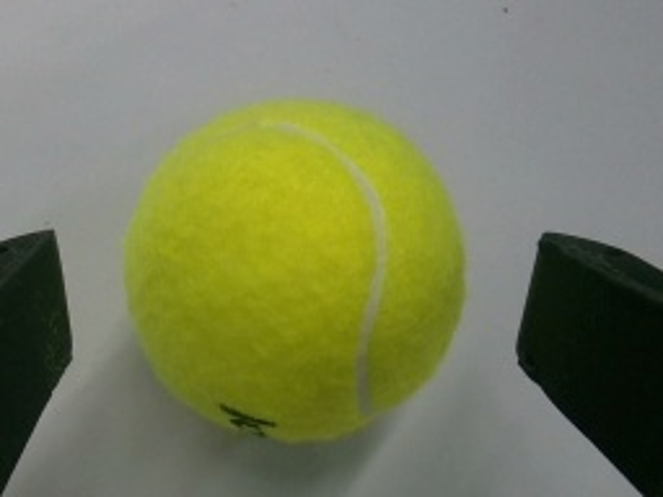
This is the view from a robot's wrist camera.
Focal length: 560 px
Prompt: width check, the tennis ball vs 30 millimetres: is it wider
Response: Yes.

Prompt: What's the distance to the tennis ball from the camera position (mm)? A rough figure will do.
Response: About 83 millimetres.

